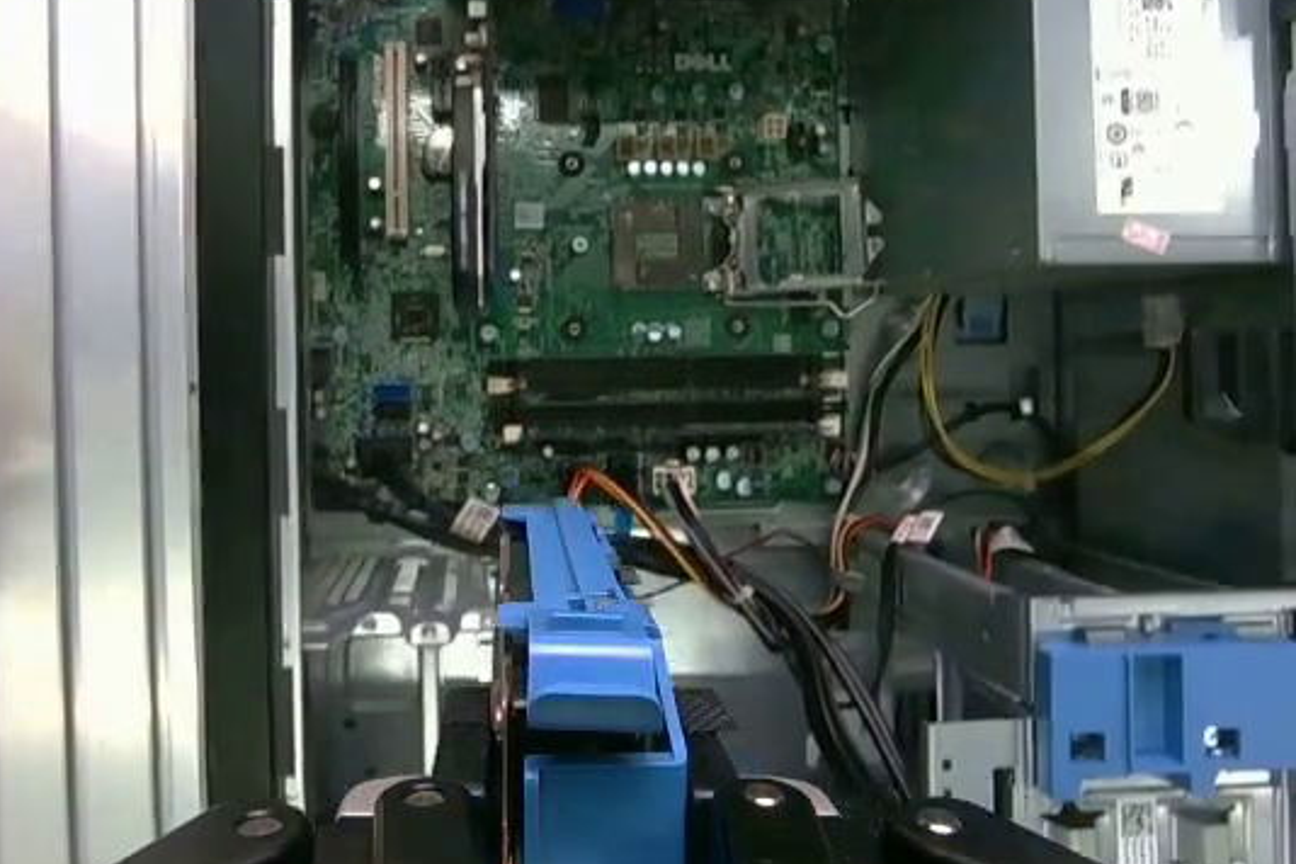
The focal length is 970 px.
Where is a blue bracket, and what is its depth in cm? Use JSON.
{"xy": [1185, 705], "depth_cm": 28.9}
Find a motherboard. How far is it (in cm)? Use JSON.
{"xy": [586, 231], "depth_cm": 43.6}
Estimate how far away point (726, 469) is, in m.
0.435
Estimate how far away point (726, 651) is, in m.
0.456
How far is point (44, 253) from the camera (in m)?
0.446
